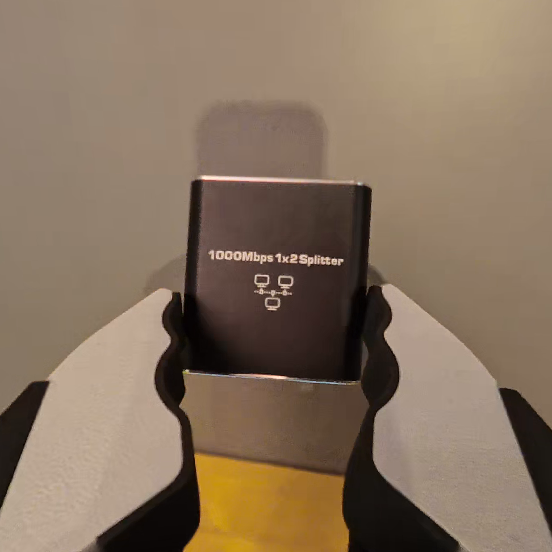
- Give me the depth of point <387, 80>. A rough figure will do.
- 7 in
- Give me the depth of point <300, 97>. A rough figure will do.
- 7 in
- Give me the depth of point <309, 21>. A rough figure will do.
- 6 in
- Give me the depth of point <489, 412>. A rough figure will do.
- 3 in
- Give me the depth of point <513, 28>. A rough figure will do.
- 6 in
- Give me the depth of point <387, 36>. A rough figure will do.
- 6 in
